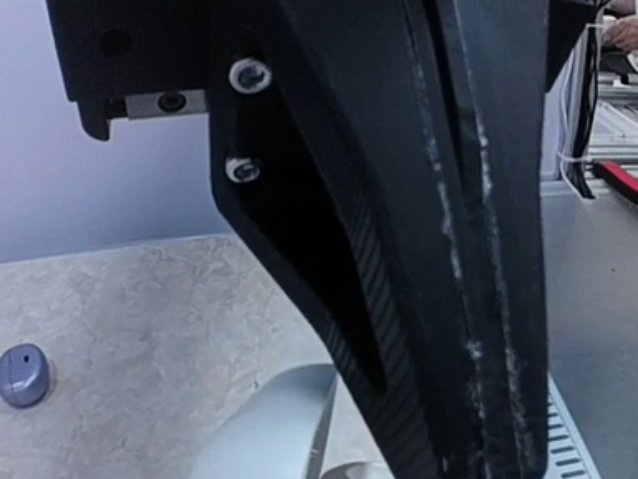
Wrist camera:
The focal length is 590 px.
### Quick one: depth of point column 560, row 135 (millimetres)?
690 millimeters

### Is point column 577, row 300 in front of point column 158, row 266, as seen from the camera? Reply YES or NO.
YES

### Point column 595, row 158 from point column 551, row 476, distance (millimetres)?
573 millimeters

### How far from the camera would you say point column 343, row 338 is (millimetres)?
72 millimeters

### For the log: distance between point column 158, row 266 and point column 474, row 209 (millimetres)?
582 millimeters

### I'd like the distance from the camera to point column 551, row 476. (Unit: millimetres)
336 millimeters

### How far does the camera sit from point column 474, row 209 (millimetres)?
56 millimeters

